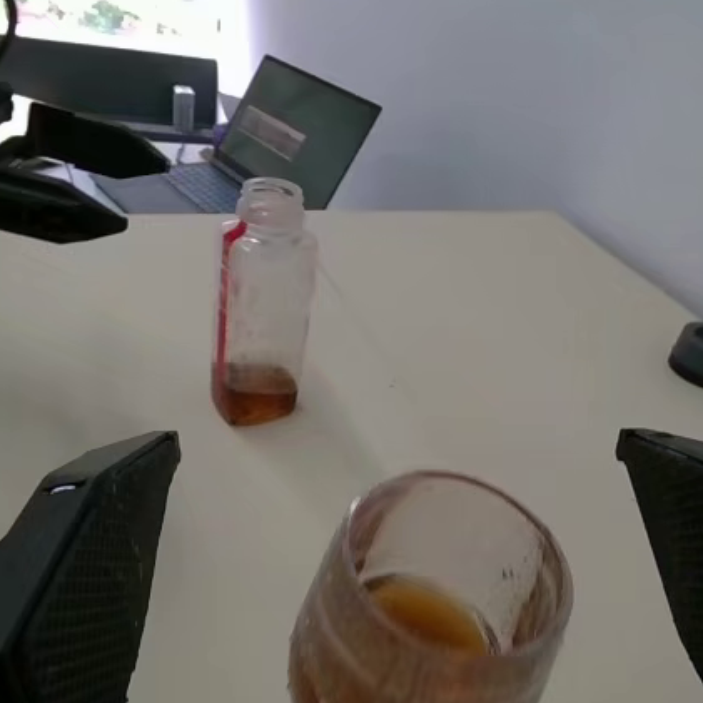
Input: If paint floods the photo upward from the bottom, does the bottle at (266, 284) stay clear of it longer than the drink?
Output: Yes
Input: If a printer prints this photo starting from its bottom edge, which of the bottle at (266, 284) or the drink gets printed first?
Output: The drink
